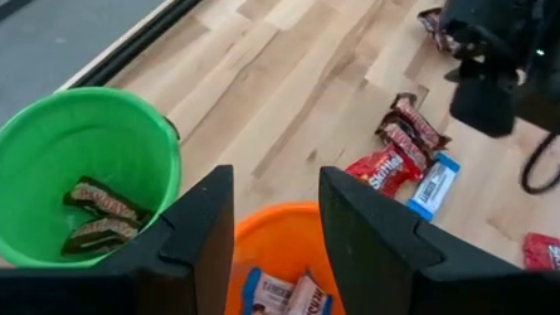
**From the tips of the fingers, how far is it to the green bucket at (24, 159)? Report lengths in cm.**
around 34.3 centimetres

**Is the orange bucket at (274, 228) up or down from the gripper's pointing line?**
down

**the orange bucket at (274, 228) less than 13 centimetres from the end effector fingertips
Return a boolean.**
false

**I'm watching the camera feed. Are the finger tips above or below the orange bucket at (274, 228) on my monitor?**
above

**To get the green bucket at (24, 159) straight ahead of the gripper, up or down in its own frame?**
down

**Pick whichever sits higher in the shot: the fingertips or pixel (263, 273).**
the fingertips

